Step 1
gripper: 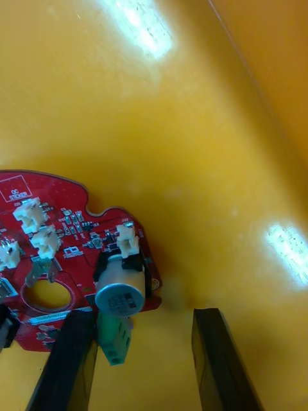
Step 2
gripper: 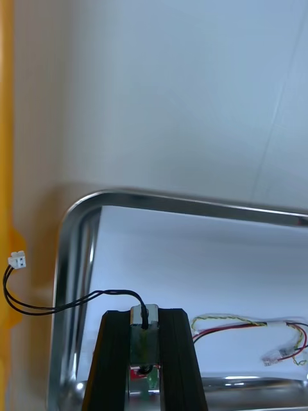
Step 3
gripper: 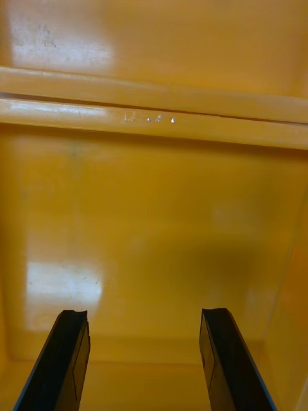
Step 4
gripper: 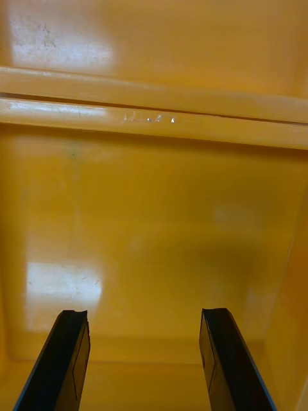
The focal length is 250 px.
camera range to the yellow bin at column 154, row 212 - 243 millimeters
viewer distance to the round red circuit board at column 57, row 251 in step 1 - 97 millimeters
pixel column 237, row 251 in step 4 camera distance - 259 millimeters
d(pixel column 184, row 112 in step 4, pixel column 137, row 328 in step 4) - 240 millimeters
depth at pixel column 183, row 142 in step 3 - 225 millimeters
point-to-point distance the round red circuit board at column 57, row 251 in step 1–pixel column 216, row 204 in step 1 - 63 millimeters
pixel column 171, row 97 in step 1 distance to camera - 83 millimeters
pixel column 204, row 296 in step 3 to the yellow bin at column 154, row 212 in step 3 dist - 112 millimeters
